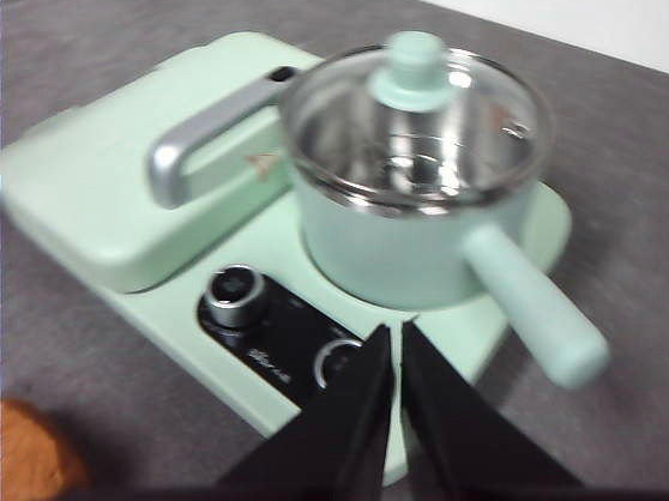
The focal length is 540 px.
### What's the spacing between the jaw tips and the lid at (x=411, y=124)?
188 millimeters

